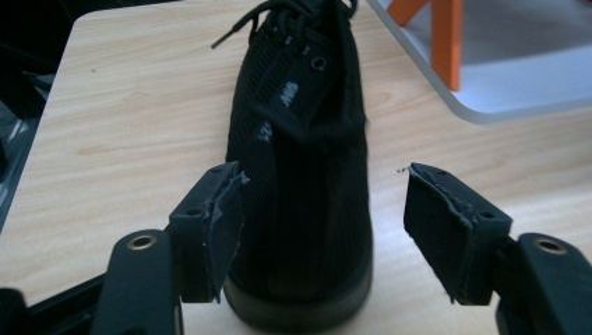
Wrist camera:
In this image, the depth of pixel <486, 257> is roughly 7.3cm.
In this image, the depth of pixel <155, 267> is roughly 6.0cm.
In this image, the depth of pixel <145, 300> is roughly 5.2cm.
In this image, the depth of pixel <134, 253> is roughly 6.4cm.
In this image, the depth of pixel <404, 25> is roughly 41.6cm.
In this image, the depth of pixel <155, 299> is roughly 5.3cm.
